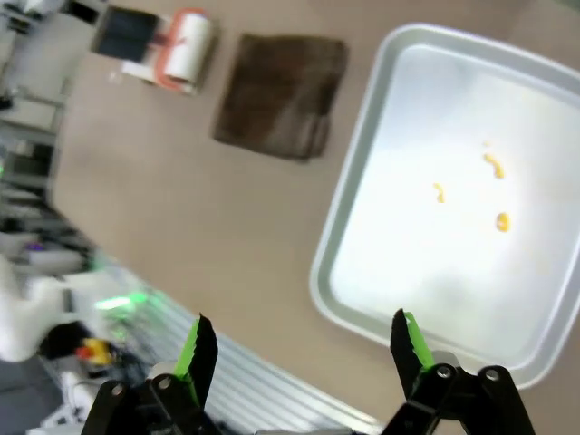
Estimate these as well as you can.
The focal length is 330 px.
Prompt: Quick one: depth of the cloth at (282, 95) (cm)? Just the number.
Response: 41

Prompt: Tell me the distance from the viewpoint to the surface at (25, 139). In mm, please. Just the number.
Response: 1509

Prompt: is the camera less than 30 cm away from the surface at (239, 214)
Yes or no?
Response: no

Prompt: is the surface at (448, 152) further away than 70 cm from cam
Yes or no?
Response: no

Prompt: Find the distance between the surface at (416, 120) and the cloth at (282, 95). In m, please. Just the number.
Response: 0.17

